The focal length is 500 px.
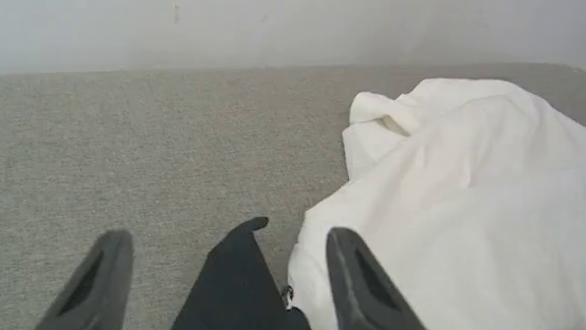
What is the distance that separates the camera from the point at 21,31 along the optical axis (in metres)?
0.494

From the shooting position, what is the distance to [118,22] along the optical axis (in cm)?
53.0

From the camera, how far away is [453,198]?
331mm

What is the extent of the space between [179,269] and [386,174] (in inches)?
5.62

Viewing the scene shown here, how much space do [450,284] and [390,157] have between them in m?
0.101

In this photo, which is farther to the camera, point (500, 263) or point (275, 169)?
point (275, 169)

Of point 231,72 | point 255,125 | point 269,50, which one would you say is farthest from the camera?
point 269,50

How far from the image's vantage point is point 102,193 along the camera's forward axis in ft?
0.994

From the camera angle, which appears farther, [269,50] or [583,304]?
[269,50]

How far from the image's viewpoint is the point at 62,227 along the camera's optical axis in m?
0.276

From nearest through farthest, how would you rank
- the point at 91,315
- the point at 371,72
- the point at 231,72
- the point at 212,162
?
the point at 91,315 < the point at 212,162 < the point at 231,72 < the point at 371,72

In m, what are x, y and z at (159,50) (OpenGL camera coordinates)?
(-0.154, 0.131, -0.571)

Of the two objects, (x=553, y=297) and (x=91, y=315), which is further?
(x=553, y=297)

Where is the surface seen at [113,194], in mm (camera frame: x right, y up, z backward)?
(-111, -18, -305)

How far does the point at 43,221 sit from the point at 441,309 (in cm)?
22.1

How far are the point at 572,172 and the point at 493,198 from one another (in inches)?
2.87

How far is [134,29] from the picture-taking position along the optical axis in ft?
1.778

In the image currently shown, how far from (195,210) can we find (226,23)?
0.331m

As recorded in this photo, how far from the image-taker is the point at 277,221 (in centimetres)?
31.9

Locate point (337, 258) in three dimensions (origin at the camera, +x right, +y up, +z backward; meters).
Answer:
(0.008, -0.018, -0.097)

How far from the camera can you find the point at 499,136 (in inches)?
15.49

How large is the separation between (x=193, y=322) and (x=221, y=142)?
0.513 ft

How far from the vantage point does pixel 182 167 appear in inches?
13.32
